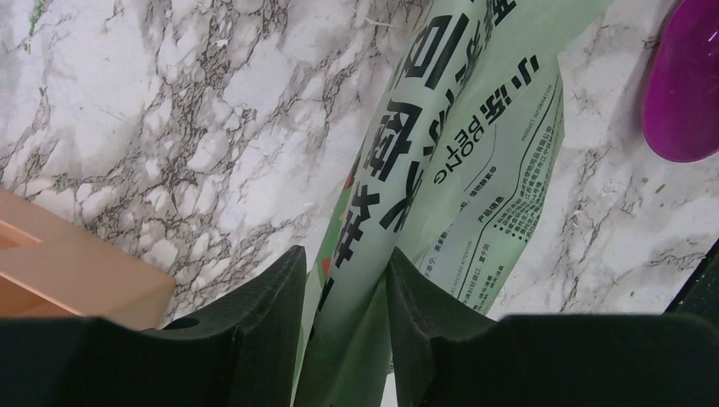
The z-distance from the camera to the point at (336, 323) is 5 in.
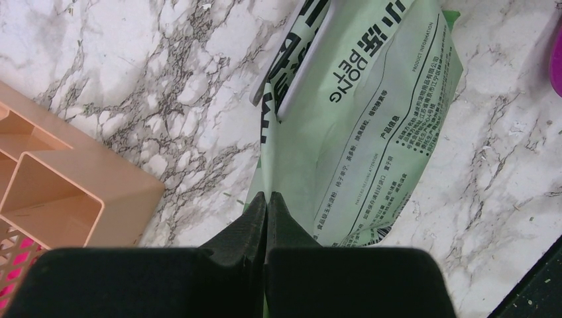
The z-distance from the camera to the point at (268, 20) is 11 in.
